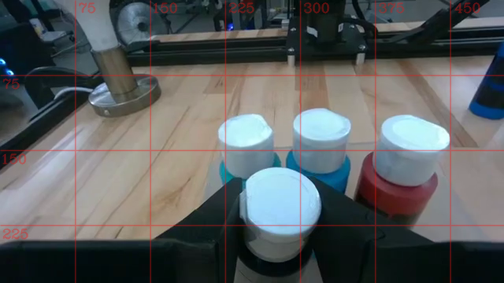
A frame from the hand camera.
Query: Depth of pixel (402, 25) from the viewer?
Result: Roughly 0.513 m.
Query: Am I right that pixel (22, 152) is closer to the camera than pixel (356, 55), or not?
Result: yep
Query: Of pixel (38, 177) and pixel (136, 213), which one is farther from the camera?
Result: Pixel (38, 177) is more distant.
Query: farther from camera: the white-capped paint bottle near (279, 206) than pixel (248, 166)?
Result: nope
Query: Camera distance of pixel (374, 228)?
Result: Approximately 0.063 m.
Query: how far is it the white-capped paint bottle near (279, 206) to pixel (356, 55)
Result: The distance is about 0.381 m.
